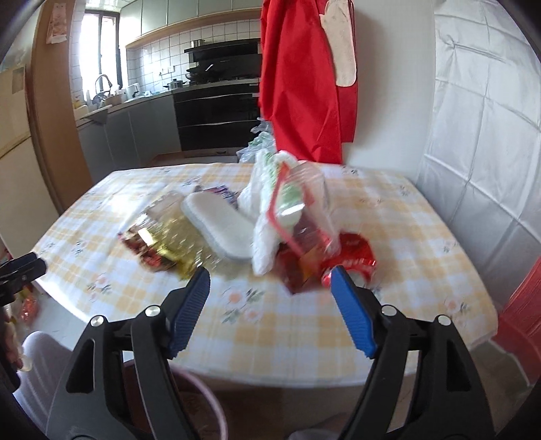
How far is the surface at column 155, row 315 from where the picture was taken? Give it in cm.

6.5 centimeters

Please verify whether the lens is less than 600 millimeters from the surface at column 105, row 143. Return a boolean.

False

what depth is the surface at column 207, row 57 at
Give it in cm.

178.1 centimeters

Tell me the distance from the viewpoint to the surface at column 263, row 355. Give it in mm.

211 millimeters

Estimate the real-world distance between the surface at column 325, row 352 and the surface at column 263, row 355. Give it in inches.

3.0 inches

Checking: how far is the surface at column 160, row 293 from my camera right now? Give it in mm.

279 millimeters

